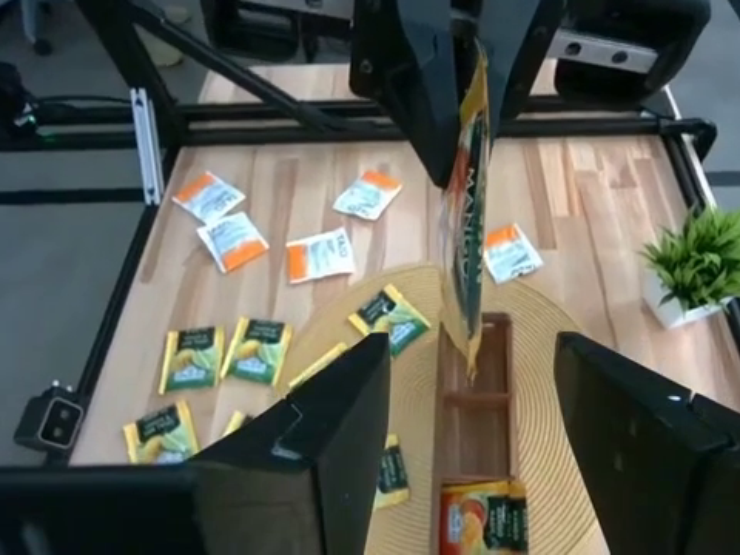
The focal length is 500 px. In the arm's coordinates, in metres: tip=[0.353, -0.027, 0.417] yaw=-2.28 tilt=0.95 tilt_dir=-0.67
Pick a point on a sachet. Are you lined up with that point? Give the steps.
Sachet: at (469, 202)
Where the gripper would land, going straight down: (473, 551)
Offset right in the image ~ -0.002 m
Offset up in the image ~ 0.038 m
Image right, in the arm's axes = (cos(yaw), sin(yaw)) = (cos(-2.28), sin(-2.28)) = (-0.651, -0.759)
Image up, in the arm's axes = (-sin(yaw), cos(yaw)) = (0.759, -0.651)
Move = offset right * image right + offset up * image up = -0.002 * (-0.651, -0.759) + 0.038 * (0.759, -0.651) = (0.030, -0.023) m
Target = tip + move = (0.353, -0.027) + (0.030, -0.023) = (0.383, -0.050) m
Length of the move = sqrt(0.030**2 + (-0.023)**2) = 0.038 m
Lined up (within 0.02 m)? 0.038 >= 0.02, so no
